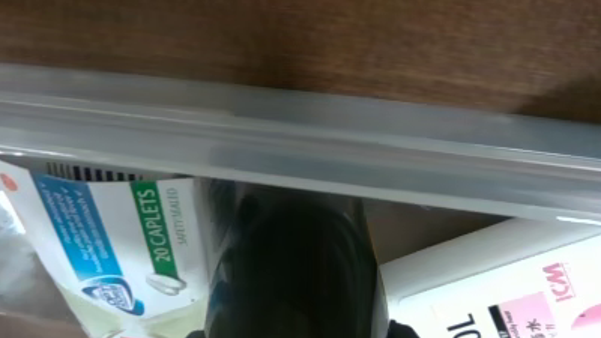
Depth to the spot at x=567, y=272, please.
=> ~133 millimeters.
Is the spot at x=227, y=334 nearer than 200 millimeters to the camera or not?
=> Yes.
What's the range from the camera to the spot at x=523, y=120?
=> ~154 millimeters.
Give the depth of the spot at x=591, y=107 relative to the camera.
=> ~152 millimeters.
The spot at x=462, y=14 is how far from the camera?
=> ~149 millimeters.
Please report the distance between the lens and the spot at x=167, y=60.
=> ~166 millimeters.
